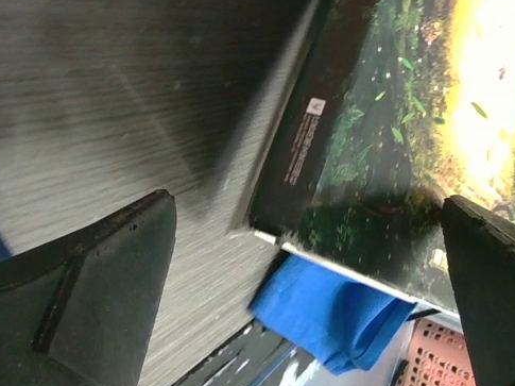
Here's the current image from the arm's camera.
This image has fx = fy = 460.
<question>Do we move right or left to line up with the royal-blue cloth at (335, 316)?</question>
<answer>right</answer>
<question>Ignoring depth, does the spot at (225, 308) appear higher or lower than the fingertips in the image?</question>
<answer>lower</answer>
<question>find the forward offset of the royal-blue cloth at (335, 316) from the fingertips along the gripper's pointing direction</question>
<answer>about 7.3 centimetres</answer>
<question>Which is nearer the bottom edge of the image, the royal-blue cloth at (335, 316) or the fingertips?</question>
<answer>the royal-blue cloth at (335, 316)</answer>
